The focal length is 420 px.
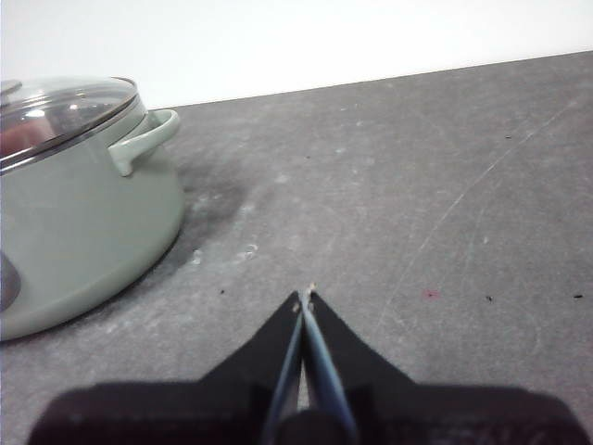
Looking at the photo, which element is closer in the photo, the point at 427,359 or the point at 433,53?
the point at 427,359

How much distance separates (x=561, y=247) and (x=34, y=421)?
14.84 inches

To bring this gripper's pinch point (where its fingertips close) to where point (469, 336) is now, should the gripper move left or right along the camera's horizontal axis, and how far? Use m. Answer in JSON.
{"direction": "right", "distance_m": 0.102}

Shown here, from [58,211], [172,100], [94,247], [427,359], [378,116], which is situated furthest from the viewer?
[172,100]

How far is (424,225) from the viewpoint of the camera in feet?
1.174

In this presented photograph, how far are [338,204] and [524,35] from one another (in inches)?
18.70

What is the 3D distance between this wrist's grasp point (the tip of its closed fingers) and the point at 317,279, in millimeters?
194

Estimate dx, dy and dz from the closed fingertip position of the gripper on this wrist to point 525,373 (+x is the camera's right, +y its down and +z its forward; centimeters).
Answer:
(12.3, 5.8, 9.8)

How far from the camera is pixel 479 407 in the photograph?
54 mm

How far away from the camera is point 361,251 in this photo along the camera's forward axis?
1.132ft

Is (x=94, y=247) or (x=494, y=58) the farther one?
(x=494, y=58)

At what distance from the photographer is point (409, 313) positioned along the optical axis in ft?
0.924

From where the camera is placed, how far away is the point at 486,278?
29.4cm

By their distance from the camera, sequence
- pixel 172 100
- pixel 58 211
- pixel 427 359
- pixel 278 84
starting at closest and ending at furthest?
pixel 427 359 → pixel 58 211 → pixel 278 84 → pixel 172 100

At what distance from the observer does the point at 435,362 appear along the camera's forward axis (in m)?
0.248

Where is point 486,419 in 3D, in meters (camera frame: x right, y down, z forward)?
(0.023, 0.025, 0.052)

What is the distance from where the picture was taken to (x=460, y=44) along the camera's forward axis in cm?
67.8

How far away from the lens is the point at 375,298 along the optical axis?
0.981 ft

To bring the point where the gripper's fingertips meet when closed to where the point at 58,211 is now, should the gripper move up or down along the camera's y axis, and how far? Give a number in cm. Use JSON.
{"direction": "up", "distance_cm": 3.2}

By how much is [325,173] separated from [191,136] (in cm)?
28.8

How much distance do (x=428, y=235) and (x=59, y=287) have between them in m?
0.283

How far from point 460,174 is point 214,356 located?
28.8 centimetres

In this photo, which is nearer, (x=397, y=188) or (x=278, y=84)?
(x=397, y=188)

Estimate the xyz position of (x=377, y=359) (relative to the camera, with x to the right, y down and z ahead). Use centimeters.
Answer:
(1.5, 2.9, 8.8)

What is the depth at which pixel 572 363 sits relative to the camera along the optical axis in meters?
0.231

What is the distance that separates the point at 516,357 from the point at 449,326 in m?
0.040

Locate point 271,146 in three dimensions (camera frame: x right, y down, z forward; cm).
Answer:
(-4.5, -10.1, 56.9)
